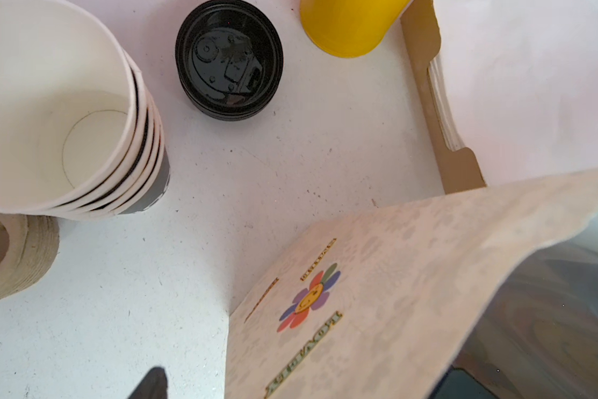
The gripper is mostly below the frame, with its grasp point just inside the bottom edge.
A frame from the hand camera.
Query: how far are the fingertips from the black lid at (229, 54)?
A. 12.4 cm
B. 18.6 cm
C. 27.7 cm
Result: C
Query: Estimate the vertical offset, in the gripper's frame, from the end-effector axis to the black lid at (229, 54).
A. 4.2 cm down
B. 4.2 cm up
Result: B
